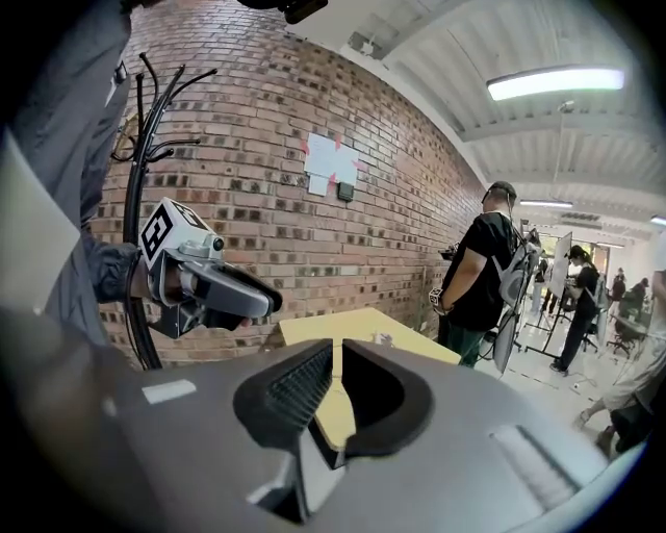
Question: Identify the one closer to the camera: the surface at <266, 301> or the surface at <343, 219>.
Answer: surface at <266, 301>

Question: Identify the one closer to the camera: the surface at <263, 325> or the surface at <361, 240>.
Answer: surface at <263, 325>

Question: Identify the one closer to the camera: the surface at <452, 329> or the surface at <273, 185>.
Answer: surface at <273, 185>

Question: Estimate, in the real 3D scene, the distance from the surface at <263, 325> to the surface at <343, 219>. Give it in millimetres. Digits only.
Answer: 681

